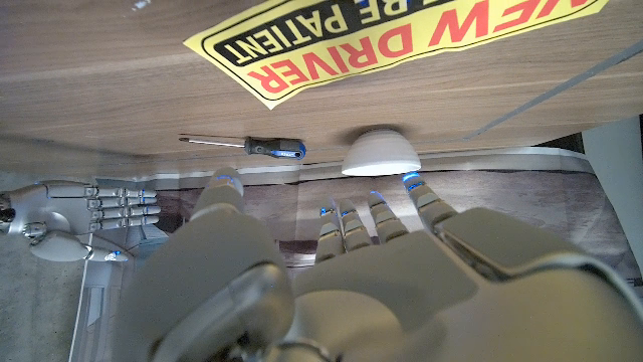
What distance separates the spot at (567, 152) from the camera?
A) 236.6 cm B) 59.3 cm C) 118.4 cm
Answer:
B
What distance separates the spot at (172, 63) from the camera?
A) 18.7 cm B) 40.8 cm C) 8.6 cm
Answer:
A
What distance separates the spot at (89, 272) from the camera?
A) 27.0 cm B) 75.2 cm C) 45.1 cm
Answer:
B
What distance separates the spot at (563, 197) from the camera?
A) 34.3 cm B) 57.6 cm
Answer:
B
